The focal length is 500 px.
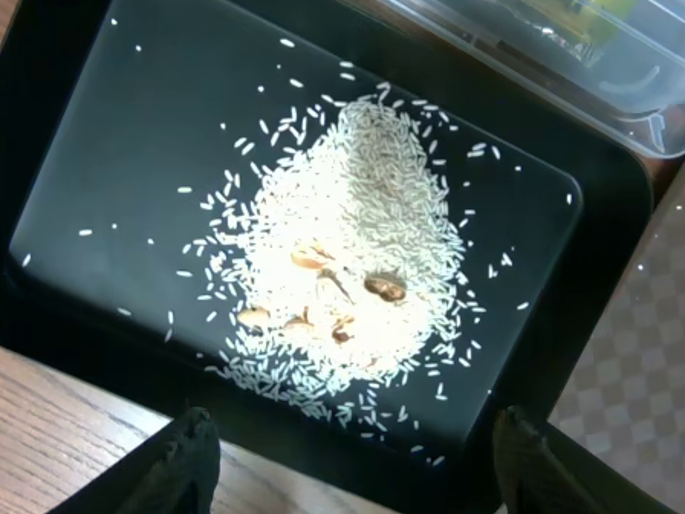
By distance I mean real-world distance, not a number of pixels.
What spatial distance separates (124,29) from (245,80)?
2.38 inches

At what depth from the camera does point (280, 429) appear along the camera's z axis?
242mm

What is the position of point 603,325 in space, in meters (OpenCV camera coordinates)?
(0.137, 0.036, 0.256)

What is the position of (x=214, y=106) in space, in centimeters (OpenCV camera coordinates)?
(-6.1, -7.2, 23.8)

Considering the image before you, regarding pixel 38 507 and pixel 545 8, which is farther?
pixel 38 507

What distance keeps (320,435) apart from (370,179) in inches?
5.11

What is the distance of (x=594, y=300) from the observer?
22.5 centimetres

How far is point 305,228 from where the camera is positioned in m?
0.24

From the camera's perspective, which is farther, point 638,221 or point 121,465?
point 638,221

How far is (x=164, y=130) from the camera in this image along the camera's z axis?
238 millimetres

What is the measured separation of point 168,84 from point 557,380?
0.747 feet

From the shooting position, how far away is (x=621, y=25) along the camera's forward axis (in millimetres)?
184

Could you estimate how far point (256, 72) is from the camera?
23.7 centimetres

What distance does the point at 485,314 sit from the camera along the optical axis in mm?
253

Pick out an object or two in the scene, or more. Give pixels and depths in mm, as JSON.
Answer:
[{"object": "black tray", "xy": [74, 150], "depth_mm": 238}]

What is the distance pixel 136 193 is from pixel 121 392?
9.3 centimetres

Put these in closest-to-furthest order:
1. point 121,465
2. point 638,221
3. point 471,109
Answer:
1. point 121,465
2. point 638,221
3. point 471,109

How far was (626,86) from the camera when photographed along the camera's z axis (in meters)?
0.24
